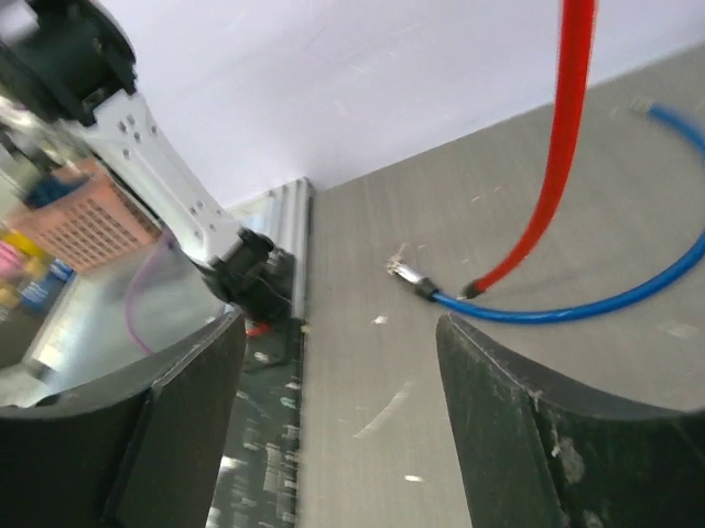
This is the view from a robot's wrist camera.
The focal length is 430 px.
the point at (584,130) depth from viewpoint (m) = 0.602
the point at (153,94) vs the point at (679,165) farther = point at (153,94)
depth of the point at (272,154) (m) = 0.802
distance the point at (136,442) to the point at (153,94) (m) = 0.774
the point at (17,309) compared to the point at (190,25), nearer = point at (190,25)
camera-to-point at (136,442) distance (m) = 0.073
